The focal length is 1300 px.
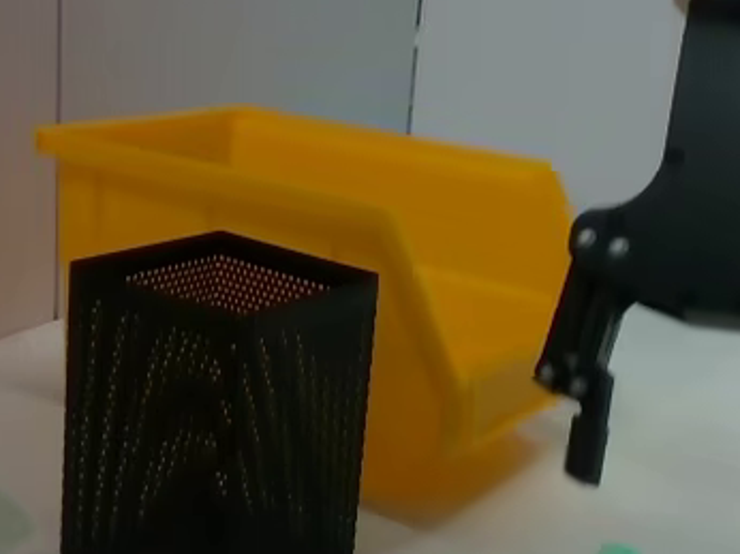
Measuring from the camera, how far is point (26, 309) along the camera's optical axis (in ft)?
2.227

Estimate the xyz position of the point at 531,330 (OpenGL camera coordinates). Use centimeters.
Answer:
(7.2, -2.4, -58.0)

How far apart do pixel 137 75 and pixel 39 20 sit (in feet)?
0.269

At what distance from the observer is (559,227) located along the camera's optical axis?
578 mm

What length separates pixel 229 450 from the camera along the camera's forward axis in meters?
0.385

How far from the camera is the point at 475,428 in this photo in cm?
49.7

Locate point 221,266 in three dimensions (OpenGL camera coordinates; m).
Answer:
(-0.053, 0.004, -0.462)

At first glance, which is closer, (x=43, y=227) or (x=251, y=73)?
(x=43, y=227)

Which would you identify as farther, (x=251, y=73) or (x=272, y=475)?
(x=251, y=73)

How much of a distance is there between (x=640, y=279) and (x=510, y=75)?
644 millimetres

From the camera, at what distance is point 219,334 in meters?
0.375

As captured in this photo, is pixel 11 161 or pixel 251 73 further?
pixel 251 73

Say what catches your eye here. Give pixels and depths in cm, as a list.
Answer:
- pen holder (217, 433): 38.4 cm

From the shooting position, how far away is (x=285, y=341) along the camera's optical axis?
0.389 metres

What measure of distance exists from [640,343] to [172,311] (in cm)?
41.5

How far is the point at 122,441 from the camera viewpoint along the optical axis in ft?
1.334

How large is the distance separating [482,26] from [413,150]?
0.401 m

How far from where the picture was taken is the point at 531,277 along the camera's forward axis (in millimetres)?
590
